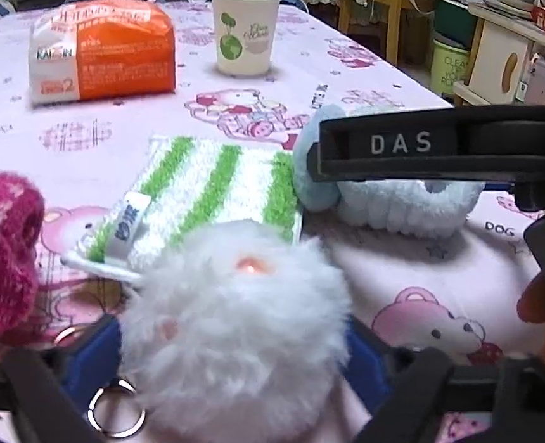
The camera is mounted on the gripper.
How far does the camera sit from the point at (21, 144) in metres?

0.272

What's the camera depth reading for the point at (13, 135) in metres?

0.284

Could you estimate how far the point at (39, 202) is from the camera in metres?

0.148

